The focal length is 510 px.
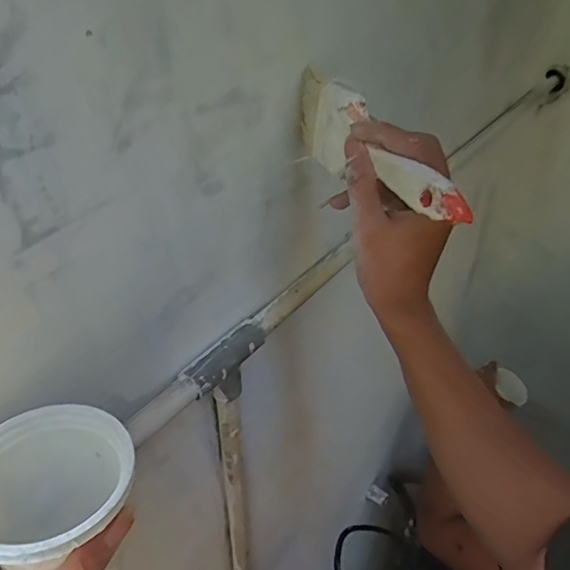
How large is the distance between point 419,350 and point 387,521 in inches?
46.98

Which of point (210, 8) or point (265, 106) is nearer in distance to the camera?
point (210, 8)

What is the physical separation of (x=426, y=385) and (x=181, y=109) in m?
0.258

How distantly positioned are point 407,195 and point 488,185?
95.0 centimetres

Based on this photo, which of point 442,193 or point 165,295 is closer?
point 442,193

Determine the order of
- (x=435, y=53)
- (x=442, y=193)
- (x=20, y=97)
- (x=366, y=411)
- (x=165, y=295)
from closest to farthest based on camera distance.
(x=20, y=97)
(x=442, y=193)
(x=165, y=295)
(x=435, y=53)
(x=366, y=411)

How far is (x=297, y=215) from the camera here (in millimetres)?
491

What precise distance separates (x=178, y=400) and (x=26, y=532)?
5.42 inches

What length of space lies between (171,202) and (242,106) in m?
0.094

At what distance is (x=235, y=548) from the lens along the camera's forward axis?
2.084 ft

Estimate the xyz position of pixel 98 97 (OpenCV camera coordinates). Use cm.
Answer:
(-10.6, -10.6, 28.9)

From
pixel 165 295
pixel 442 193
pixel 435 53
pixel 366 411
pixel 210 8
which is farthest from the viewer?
pixel 366 411

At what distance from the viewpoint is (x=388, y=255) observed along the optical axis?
33.2cm

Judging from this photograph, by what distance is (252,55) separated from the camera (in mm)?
370

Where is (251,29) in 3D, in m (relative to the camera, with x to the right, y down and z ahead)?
(-0.024, -0.179, 0.358)

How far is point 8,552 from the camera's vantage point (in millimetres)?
234

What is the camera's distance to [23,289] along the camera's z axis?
293mm

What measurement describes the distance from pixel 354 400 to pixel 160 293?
28.02 inches

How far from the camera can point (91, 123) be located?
0.953 ft

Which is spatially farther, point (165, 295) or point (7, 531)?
point (165, 295)

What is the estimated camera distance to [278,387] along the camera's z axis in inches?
40.62

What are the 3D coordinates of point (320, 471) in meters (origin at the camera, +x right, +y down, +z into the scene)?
(0.079, 0.409, 1.117)

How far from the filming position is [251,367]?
1.019 m
